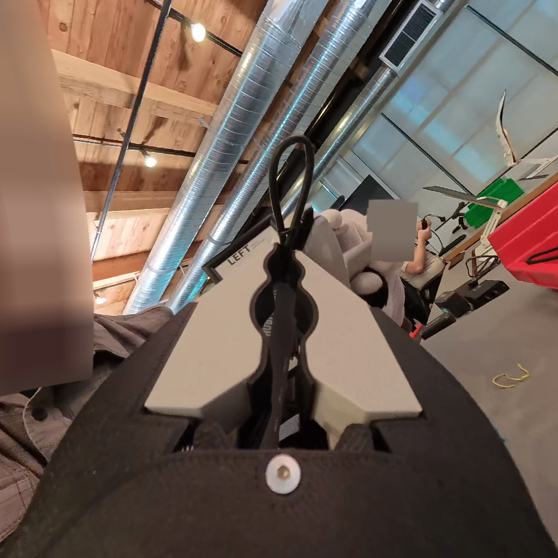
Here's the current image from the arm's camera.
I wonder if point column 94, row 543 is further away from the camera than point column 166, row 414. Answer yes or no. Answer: no
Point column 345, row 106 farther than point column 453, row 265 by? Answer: 10.2 feet
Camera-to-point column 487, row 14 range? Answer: 12.0 feet
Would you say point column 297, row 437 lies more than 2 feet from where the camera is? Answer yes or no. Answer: no
